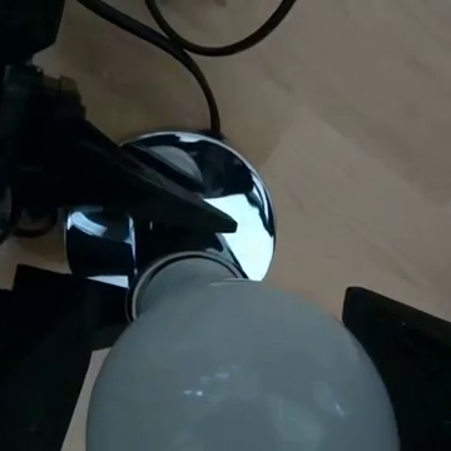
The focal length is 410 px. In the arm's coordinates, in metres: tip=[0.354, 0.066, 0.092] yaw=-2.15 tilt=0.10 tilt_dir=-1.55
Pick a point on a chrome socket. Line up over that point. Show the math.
Chrome socket: pixel (252, 228)
Where the gripper would land: (224, 296)
Offset right in the image ≈ 0.029 m
Offset up in the image ≈ -0.010 m, ignoring height (the point only appears above the landing spot because of the viewpoint)
Image right, in the arm's axes = (cos(yaw), sin(yaw)) = (cos(-2.15), sin(-2.15)) = (-0.547, -0.837)
Image up, in the arm's axes = (-sin(yaw), cos(yaw)) = (0.837, -0.547)
Move = offset right * image right + offset up * image up = 0.029 * (-0.547, -0.837) + (-0.010) * (0.837, -0.547) = (-0.024, -0.019) m
Goal = tip + move = (0.354, 0.066) + (-0.024, -0.019) = (0.330, 0.047) m
Length of the move = sqrt((-0.024)^2 + (-0.019)^2) = 0.031 m
Lined up before moving (within 0.02 m)? 0.031 >= 0.02, so no
